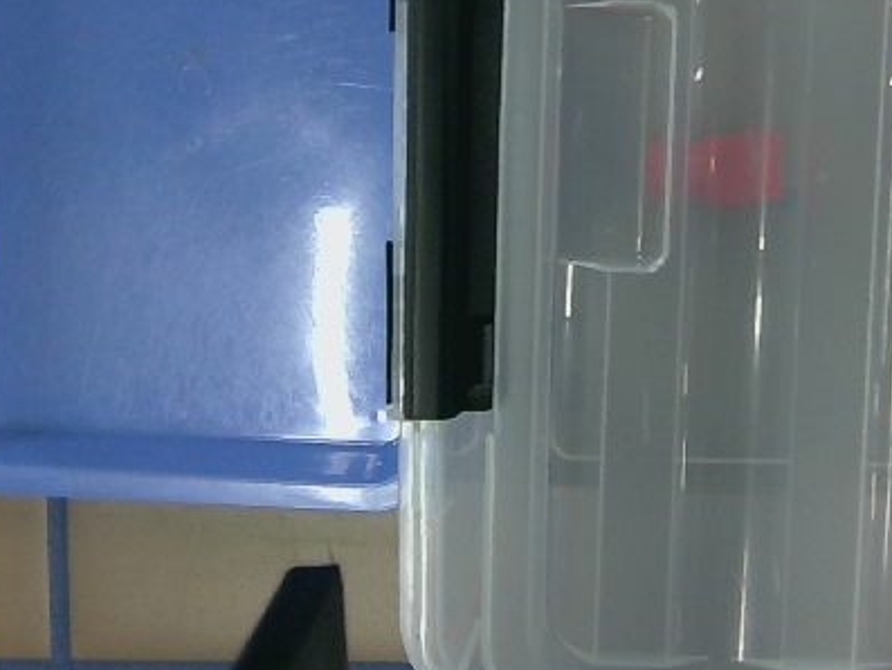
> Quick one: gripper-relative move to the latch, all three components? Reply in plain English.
Move the gripper 5.7 centimeters to the left, 6.2 centimeters up and 16.7 centimeters forward.
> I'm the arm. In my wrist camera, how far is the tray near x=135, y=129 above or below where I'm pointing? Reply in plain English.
You need 5.5 centimeters up.
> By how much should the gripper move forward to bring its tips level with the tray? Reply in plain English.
Approx. 33.9 centimeters.
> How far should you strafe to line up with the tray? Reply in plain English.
From here, 22.6 centimeters to the left.
